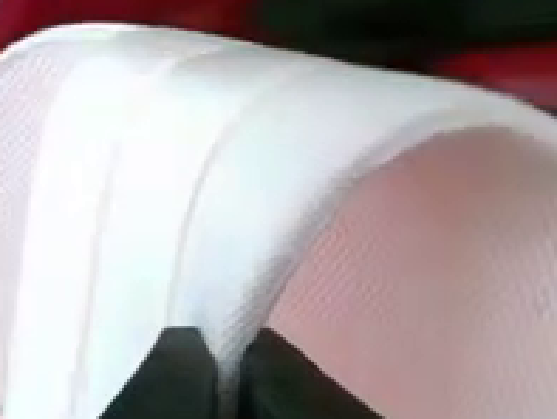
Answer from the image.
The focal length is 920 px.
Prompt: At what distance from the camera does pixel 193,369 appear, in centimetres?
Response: ~8.9 cm.

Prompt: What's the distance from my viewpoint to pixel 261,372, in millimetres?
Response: ~90 mm.

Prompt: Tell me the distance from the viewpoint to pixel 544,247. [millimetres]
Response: ~150 mm.

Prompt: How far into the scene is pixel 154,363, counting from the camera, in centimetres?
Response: ~9.1 cm.

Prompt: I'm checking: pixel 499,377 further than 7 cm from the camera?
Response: Yes.

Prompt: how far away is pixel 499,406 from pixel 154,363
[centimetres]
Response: ~7.7 cm.

